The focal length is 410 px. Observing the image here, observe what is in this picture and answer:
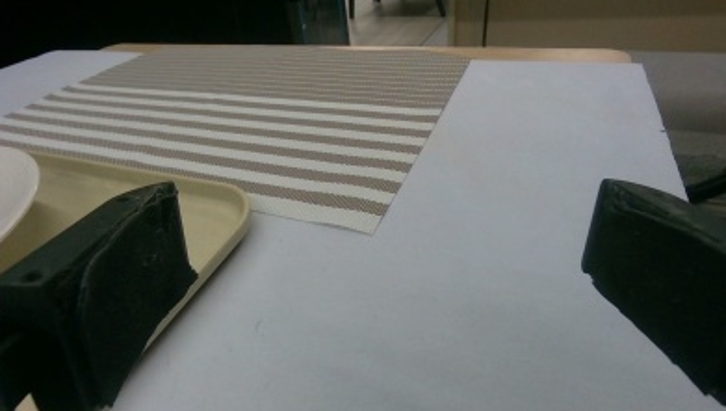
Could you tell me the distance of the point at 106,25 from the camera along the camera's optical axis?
39.69 inches

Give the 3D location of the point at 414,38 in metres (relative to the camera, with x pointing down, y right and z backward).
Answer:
(-1.177, 0.366, -2.834)

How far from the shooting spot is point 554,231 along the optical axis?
20.3cm

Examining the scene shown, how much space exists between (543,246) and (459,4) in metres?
1.448

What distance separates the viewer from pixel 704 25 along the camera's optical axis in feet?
4.006

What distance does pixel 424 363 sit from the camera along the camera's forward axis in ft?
0.510

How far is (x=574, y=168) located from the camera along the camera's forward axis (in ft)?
0.797

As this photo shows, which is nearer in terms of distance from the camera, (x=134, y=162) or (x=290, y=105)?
(x=134, y=162)

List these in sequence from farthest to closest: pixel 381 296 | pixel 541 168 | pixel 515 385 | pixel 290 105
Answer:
pixel 290 105, pixel 541 168, pixel 381 296, pixel 515 385

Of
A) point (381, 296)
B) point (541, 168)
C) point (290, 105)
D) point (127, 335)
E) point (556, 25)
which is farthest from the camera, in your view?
point (556, 25)

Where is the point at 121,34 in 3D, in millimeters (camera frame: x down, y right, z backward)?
(-451, -636, -1042)

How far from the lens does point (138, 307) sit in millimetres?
72

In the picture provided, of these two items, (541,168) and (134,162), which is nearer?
(541,168)

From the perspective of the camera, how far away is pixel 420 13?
3338mm

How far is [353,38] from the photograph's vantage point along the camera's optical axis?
9.831 ft

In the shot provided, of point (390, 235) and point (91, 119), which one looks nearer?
point (390, 235)

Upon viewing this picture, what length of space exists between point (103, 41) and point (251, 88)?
847 millimetres

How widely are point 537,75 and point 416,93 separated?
0.109 metres

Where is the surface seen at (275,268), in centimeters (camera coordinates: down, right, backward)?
(3.2, -4.4, -20.5)

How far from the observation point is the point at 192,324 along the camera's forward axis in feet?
0.600

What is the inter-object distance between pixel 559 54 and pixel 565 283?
352 millimetres

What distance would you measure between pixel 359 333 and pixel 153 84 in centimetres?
41.0
